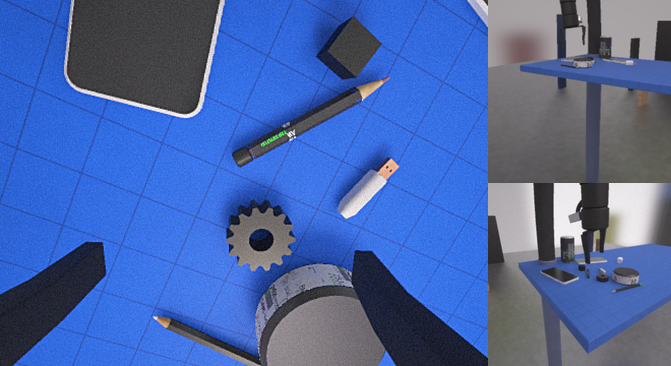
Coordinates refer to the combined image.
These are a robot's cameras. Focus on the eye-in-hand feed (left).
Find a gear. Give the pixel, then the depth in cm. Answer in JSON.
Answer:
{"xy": [260, 247], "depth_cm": 19.6}

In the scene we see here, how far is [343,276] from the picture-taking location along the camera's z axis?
0.641 ft

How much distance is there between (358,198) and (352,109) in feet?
0.18

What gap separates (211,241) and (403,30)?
17.5cm

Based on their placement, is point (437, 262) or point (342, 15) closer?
point (342, 15)

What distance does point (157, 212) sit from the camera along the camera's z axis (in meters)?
0.20

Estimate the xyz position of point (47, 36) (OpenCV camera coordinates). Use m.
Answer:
(-0.102, -0.077, 0.169)

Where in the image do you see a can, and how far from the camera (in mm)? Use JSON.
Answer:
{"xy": [315, 320], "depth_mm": 184}

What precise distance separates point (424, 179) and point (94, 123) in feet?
0.69

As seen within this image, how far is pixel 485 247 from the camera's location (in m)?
0.22

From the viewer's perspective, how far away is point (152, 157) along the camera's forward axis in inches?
7.39

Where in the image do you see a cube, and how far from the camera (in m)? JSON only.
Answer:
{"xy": [349, 48], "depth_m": 0.158}

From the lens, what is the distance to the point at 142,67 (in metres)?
0.17

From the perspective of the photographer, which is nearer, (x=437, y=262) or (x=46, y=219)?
(x=46, y=219)

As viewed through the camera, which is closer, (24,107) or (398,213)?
(24,107)

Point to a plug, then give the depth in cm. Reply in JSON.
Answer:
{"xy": [366, 188], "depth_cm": 18.8}

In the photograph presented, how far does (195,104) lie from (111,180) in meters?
0.07

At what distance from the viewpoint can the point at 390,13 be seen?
0.17 m

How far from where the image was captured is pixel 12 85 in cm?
17.4

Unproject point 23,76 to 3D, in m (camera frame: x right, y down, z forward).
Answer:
(-0.117, -0.057, 0.173)

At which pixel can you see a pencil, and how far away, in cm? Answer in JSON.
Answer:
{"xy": [304, 123], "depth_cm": 17.8}

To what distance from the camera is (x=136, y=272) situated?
0.21 m
